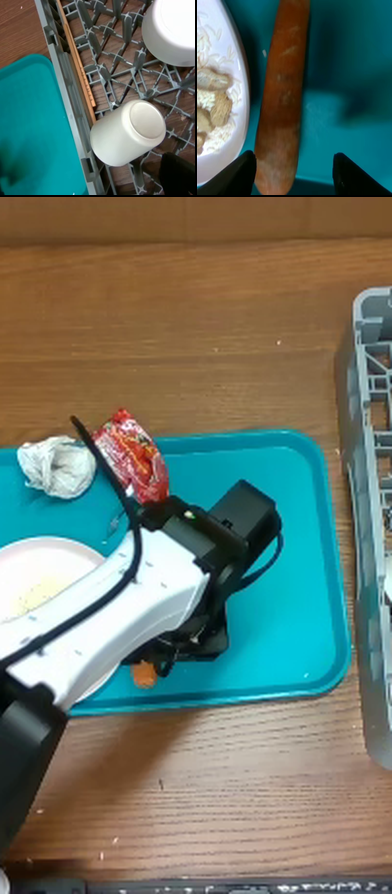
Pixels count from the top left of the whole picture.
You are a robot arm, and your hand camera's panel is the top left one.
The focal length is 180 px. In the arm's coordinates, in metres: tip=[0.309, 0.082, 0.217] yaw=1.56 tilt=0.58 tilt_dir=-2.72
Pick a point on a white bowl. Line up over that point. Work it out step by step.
White bowl: pixel (191, 27)
Going straight down, the gripper lands at: (102, 134)
Offset right in the image ≈ 0.104 m
Offset up in the image ≈ 0.126 m
Image right, in the arm's axes = (cos(yaw), sin(yaw)) = (cos(1.56), sin(1.56)) = (0.011, 1.000)
Image up, in the arm's axes = (-sin(yaw), cos(yaw)) = (-1.000, 0.011)
Move = offset right · image right + offset up · image up = 0.104 · (0.011, 1.000) + 0.126 · (-1.000, 0.011) = (-0.125, 0.105) m
Target = tip + move = (0.309, 0.082) + (-0.125, 0.105) = (0.184, 0.187) m
Length of the move = √((-0.125)² + 0.105²) = 0.163 m
Already lined up (within 0.02 m)? 0.163 ≥ 0.02, so no
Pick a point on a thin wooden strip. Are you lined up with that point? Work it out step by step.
Thin wooden strip: pixel (77, 64)
Going straight down, the gripper lands at: (102, 134)
Offset right in the image ≈ -0.053 m
Offset up in the image ≈ 0.110 m
Image right, in the arm's axes = (cos(yaw), sin(yaw)) = (cos(1.56), sin(1.56)) = (0.011, 1.000)
Image up, in the arm's axes = (-sin(yaw), cos(yaw)) = (-1.000, 0.011)
Move = offset right · image right + offset up · image up = -0.053 · (0.011, 1.000) + 0.110 · (-1.000, 0.011) = (-0.111, -0.052) m
Target = tip + move = (0.309, 0.082) + (-0.111, -0.052) = (0.198, 0.030) m
Length of the move = √((-0.111)² + (-0.052)²) = 0.123 m
Lined up (within 0.02 m)? 0.123 ≥ 0.02, so no
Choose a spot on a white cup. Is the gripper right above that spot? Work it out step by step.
White cup: pixel (126, 132)
Going straight down, the gripper lands at: (102, 134)
Offset right in the image ≈ 0.027 m
Offset up in the image ≈ 0.004 m
Image right, in the arm's axes = (cos(yaw), sin(yaw)) = (cos(1.56), sin(1.56)) = (0.011, 1.000)
Image up, in the arm's axes = (-sin(yaw), cos(yaw)) = (-1.000, 0.011)
Move = offset right · image right + offset up · image up = 0.027 · (0.011, 1.000) + 0.004 · (-1.000, 0.011) = (-0.004, 0.027) m
Target = tip + move = (0.309, 0.082) + (-0.004, 0.027) = (0.305, 0.109) m
Length of the move = √((-0.004)² + 0.027²) = 0.027 m
Lined up (within 0.02 m)? 0.027 ≥ 0.02, so no
